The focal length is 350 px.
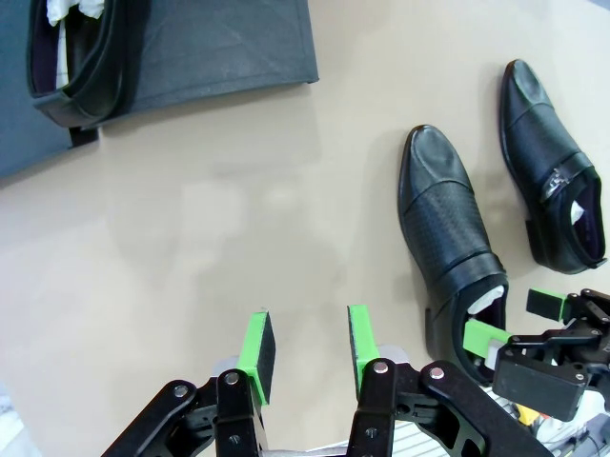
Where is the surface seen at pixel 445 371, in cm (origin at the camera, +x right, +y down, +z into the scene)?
(4.3, 4.3, 9.6)

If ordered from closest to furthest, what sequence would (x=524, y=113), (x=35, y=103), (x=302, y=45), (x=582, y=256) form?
(x=35, y=103) → (x=302, y=45) → (x=582, y=256) → (x=524, y=113)

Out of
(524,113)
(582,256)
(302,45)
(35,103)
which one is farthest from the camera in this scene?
(524,113)

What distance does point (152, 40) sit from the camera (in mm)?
238

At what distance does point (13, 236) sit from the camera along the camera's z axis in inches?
11.77

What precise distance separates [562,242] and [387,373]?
0.356 m

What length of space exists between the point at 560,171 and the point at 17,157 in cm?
56.1

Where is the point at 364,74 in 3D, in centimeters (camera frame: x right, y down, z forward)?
(6.3, -17.2, 34.3)

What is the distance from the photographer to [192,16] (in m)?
0.238

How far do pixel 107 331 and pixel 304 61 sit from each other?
33.7cm

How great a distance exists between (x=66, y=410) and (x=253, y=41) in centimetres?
46.8

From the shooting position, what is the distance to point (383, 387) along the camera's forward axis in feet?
0.300

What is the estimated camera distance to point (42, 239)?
0.306 metres

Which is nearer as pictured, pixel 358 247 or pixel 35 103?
pixel 35 103

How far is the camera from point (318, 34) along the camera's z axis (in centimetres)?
33.2

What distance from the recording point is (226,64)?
0.847 ft

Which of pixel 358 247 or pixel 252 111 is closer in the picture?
pixel 252 111

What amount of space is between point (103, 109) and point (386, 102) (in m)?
0.277

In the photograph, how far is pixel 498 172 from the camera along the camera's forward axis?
37.6 centimetres

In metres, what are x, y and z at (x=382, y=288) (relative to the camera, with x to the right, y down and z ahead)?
(0.082, 0.058, 0.365)

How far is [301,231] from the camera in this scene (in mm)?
347

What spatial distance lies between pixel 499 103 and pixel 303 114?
0.251m

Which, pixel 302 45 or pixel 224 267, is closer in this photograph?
pixel 302 45
